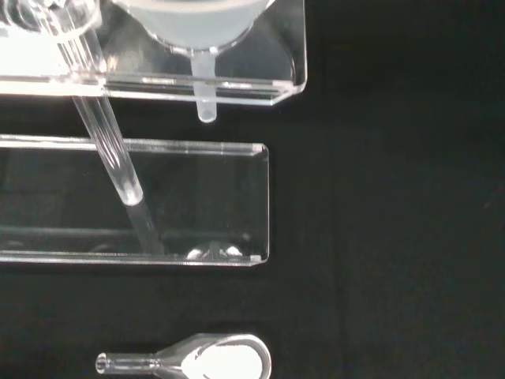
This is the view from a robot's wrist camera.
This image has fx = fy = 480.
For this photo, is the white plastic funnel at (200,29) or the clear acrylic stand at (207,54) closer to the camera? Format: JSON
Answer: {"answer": "white plastic funnel"}
